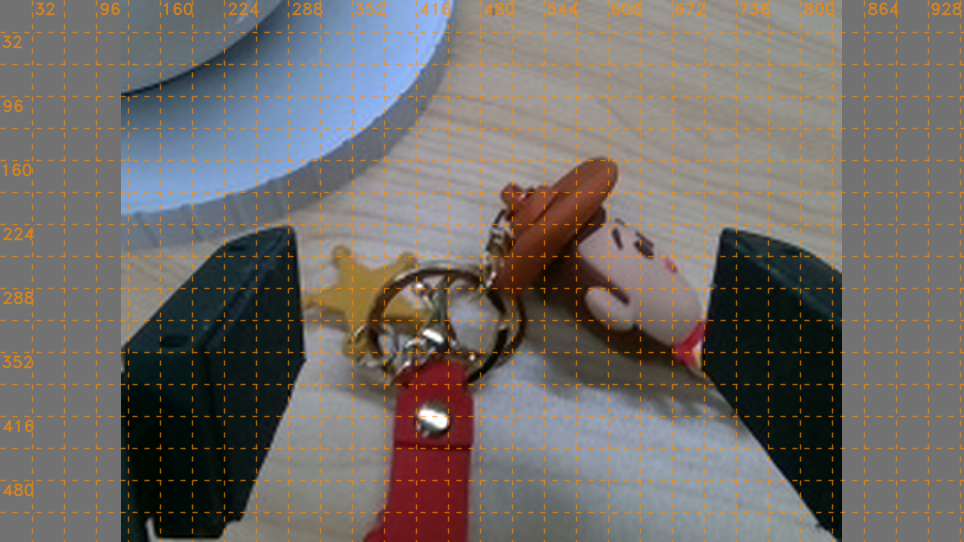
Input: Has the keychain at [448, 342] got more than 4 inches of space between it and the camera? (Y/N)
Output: Y
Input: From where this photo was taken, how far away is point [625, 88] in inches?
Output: Roughly 7.6 inches
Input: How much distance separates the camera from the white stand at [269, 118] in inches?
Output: Roughly 6.2 inches
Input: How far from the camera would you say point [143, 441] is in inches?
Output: Roughly 2.6 inches
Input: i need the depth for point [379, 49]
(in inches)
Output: Roughly 6.8 inches
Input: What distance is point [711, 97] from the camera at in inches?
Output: Roughly 7.6 inches
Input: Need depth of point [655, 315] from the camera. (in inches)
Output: Roughly 5.3 inches
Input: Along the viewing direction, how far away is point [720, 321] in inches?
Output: Roughly 3.9 inches
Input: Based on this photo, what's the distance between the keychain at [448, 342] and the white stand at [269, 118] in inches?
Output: Roughly 2.8 inches
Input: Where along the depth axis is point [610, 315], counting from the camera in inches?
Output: Roughly 5.2 inches
